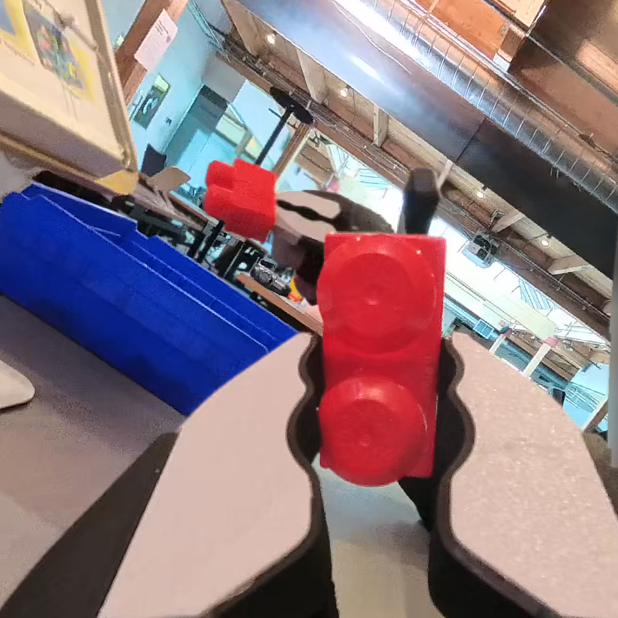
Q1. So is point <595, 566> further from the camera than 0.1 m, would you say? True or false?
A1. False.

Q2. camera to point <304, 395> distance pls
A2. About 0.10 m.

Q3. What's the distance from my viewpoint to point <487, 518>?
A3. About 0.07 m.

Q4. what depth is point <488, 484> at
A4. About 0.07 m.

